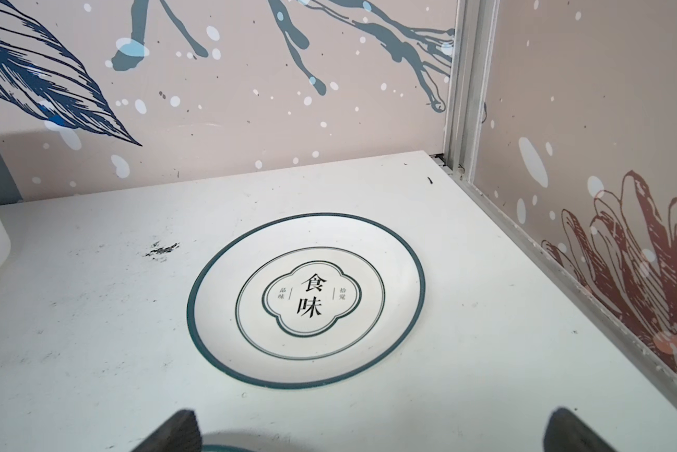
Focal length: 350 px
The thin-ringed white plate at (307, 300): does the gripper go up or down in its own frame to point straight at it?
Down
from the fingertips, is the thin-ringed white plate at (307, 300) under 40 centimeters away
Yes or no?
Yes
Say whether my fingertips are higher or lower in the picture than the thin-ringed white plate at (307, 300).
Lower
